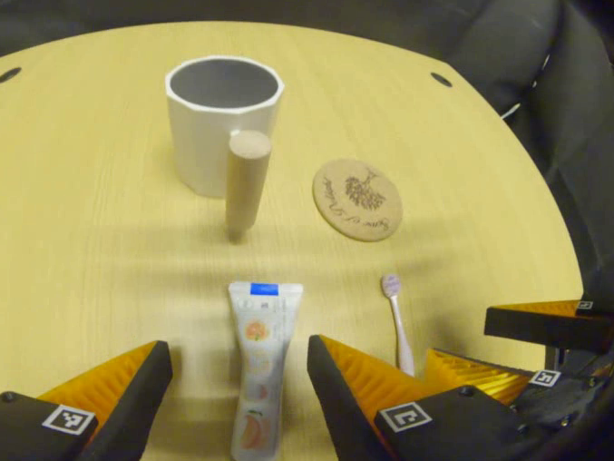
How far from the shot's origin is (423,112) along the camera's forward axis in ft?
1.321

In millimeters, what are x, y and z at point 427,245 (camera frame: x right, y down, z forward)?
(123, 17, 276)

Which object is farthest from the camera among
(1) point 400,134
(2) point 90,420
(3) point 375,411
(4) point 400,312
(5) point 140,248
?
(1) point 400,134

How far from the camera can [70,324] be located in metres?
0.145

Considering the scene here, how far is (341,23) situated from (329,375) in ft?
2.319

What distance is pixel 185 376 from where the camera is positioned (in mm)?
160

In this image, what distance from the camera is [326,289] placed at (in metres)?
0.222

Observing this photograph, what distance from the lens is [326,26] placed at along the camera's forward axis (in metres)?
0.499

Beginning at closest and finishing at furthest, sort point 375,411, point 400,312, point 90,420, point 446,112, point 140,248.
point 90,420
point 375,411
point 140,248
point 400,312
point 446,112

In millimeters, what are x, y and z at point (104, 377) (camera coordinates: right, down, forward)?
(-80, 73, 85)

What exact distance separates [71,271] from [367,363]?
211mm

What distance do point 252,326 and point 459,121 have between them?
500 millimetres

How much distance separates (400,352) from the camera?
212 mm

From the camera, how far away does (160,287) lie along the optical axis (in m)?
0.182

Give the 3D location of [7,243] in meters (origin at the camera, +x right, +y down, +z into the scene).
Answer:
(-0.247, 0.015, 0.145)

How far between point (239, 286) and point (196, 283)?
34mm

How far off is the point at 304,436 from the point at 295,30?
2.229ft

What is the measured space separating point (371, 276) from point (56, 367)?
26.3 cm

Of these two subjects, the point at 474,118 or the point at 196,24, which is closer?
the point at 196,24

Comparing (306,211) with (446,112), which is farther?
(446,112)

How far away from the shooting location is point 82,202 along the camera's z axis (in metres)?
0.188

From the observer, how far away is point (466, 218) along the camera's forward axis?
1.038ft

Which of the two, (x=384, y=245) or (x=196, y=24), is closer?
(x=384, y=245)
